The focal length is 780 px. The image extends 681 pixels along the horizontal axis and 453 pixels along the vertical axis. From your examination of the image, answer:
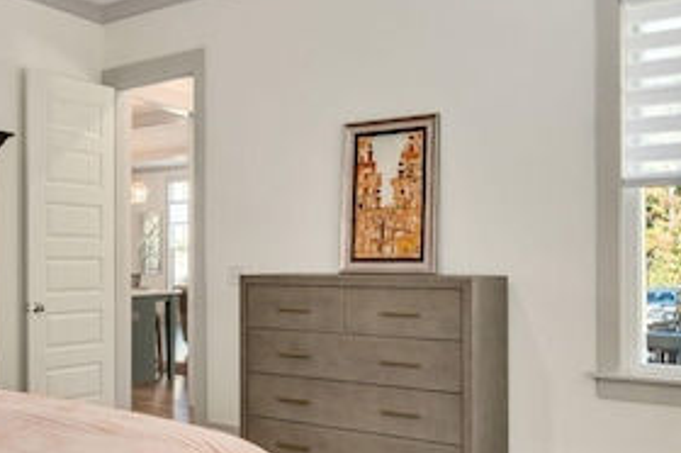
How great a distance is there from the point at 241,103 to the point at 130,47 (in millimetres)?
1035

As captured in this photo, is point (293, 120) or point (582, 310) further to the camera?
point (293, 120)

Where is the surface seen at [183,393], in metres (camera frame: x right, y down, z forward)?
(-1.43, 1.51, 6.91)

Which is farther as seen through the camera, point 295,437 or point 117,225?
point 117,225

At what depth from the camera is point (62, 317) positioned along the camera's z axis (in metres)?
4.51

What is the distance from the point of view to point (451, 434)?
3.53 meters

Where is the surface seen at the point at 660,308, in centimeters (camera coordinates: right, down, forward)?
(137, 36, 374)

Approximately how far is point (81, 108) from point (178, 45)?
0.74 metres

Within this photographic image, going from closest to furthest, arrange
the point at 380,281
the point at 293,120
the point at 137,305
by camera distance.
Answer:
the point at 380,281 → the point at 293,120 → the point at 137,305

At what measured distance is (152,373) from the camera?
25.1 feet

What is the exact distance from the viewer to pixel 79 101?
4.74 meters

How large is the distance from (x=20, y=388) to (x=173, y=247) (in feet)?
21.5

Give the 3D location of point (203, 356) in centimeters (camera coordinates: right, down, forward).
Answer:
(-85, 79, 468)

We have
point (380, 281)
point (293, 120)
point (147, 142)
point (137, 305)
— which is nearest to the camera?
point (380, 281)

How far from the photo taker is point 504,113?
3961mm

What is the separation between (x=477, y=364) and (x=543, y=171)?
0.96 meters

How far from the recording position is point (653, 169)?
3695mm

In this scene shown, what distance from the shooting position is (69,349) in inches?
179

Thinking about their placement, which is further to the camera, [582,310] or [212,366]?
[212,366]

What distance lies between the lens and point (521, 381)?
3.87 meters

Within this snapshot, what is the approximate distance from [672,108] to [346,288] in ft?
5.20

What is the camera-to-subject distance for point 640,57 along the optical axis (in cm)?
376

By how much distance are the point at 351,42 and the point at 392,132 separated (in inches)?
22.5
